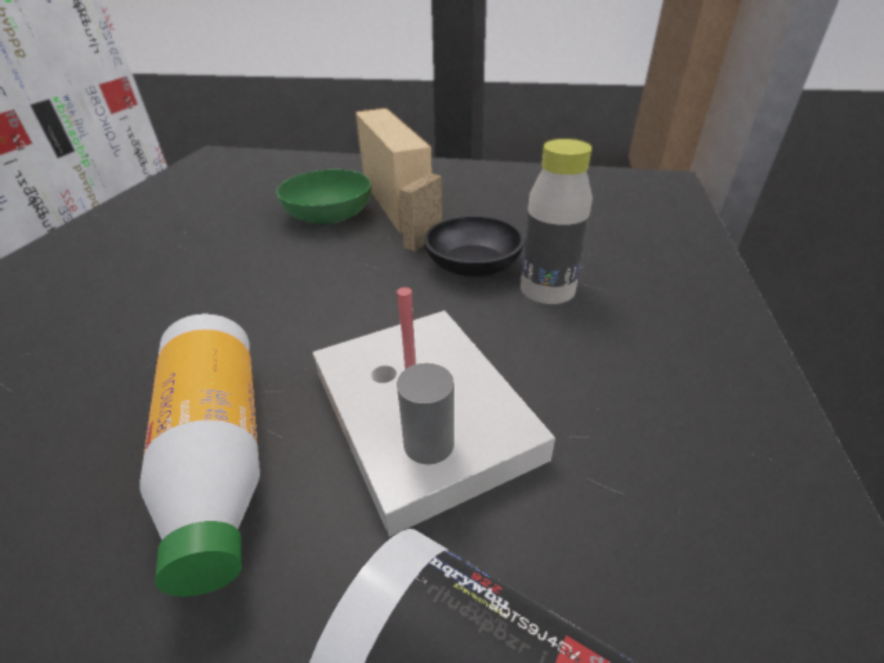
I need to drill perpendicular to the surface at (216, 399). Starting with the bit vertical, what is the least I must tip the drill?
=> 30°
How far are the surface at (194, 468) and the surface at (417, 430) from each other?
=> 9.5 cm
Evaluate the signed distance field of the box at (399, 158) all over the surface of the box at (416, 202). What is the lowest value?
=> 0.5 cm
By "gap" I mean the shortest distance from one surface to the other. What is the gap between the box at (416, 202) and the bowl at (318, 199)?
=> 6.1 cm
